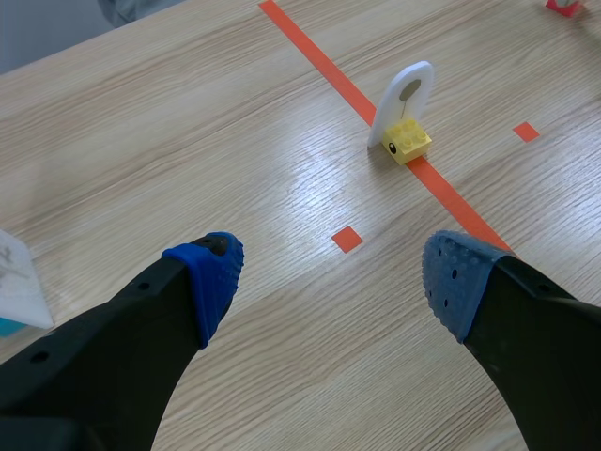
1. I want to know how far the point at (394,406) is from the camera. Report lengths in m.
Its depth is about 0.264 m.
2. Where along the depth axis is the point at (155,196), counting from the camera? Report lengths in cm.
It's roughly 34.2 cm from the lens.
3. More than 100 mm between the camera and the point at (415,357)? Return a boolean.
True
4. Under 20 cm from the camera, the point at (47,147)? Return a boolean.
False
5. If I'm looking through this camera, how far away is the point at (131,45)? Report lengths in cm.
42.4 cm, roughly.
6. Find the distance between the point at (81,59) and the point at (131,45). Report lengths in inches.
About 2.3 in apart.
